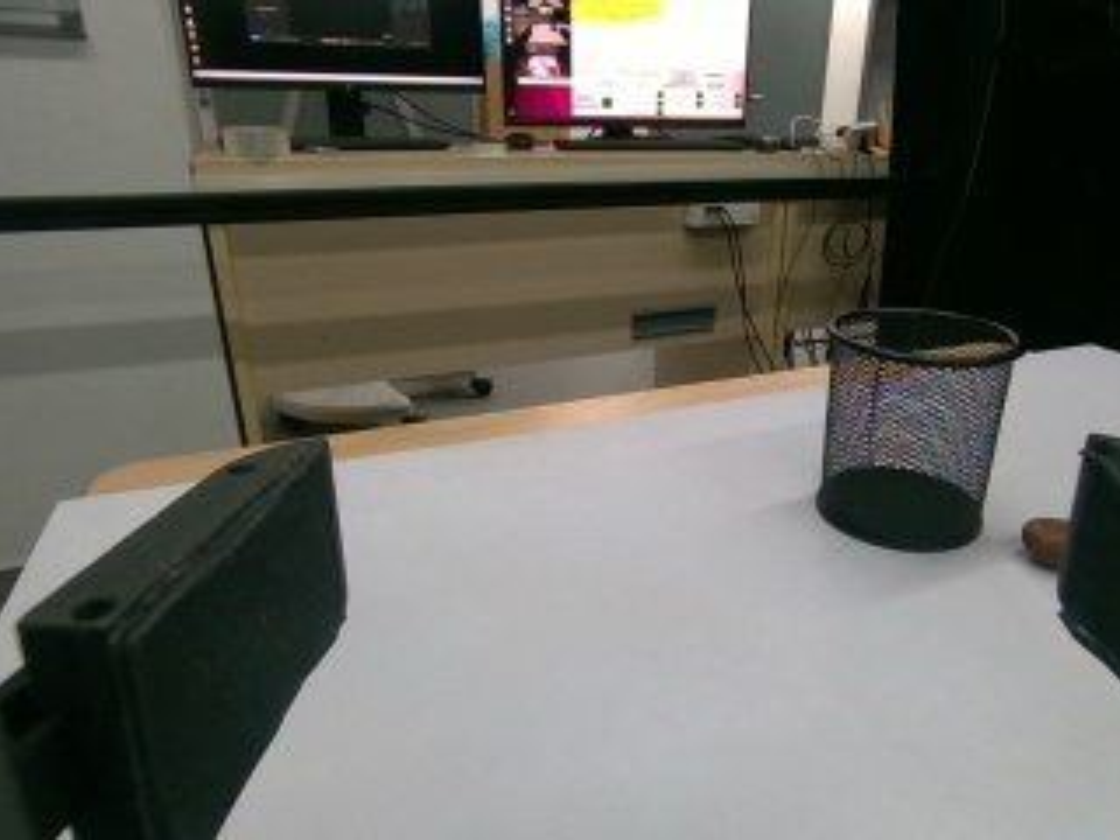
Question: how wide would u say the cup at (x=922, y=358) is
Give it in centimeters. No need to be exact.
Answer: Looks like 7 centimeters.

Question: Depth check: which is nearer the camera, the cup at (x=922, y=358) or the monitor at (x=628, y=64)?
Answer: The closer one is the cup.

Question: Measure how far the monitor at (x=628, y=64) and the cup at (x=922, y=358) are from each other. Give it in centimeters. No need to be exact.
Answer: My estimate is 165 centimeters.

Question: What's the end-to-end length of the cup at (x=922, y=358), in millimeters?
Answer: Around 126 millimeters long.

